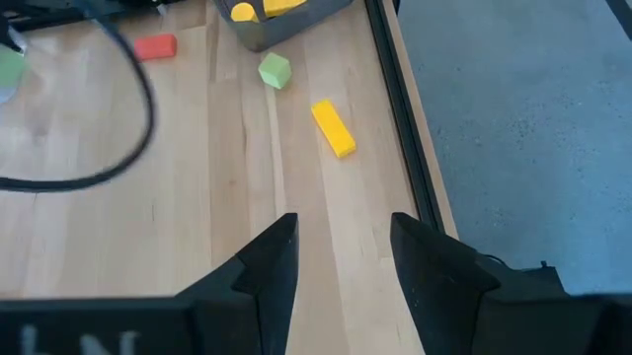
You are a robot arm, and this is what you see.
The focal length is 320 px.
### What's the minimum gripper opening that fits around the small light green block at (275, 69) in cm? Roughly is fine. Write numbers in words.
Four centimetres.

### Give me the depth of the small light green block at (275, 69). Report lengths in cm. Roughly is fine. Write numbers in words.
Forty-one centimetres.

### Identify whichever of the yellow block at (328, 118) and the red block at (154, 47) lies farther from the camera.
The red block.

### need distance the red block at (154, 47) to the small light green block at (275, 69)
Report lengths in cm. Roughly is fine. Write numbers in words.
Twenty centimetres.

